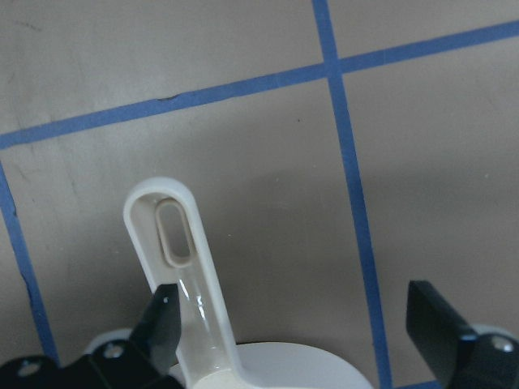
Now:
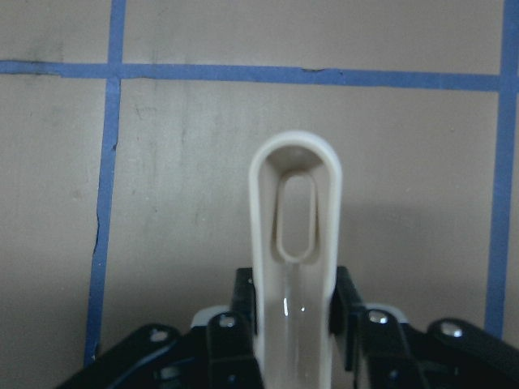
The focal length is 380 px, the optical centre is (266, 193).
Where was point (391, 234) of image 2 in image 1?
[273, 219]
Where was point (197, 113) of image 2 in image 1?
[78, 163]
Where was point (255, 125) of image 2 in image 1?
[133, 160]
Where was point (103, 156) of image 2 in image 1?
[8, 224]
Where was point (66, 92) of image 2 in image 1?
out of view
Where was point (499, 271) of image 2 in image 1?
[362, 223]
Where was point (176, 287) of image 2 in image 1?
[114, 313]
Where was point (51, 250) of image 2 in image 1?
out of view
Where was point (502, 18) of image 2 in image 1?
[313, 11]
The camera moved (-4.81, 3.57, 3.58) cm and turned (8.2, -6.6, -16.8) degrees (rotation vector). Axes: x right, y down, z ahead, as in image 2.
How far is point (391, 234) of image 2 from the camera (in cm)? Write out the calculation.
Same point in image 1: (273, 219)
Lens distortion: small
Corrected for the turn = (273, 219) rotated by (-8.2, 6.6, 16.8) degrees = (301, 282)
Shift in x = 301 - 391 = -90 px
Pixels from centre = 301 - 266 = 35 px
Depth = (focal length × move right - pixels from centre × move ahead) / shift = (380 × (-4.81) - 35 × 3.58) / (-90) = (-1827.8 - 125.3) / (-90) = -1953.1 / (-90) = 21.7 cm
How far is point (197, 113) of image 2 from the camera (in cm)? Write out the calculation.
Same point in image 1: (78, 163)
Lens distortion: small
Corrected for the turn = (78, 163) rotated by (-8.2, 6.6, 16.8) degrees = (139, 173)
Shift in y = 173 - 113 = 60 px
Pixels from centre = 173 - 193 = -20 px
Depth = (focal length × move down - pixels from centre × move ahead) / shift = (380 × 3.57 - (-20) × 3.58) / 60 = (1356.6 - (-71.6)) / 60 = 1428.2 / 60 = 23.8 cm
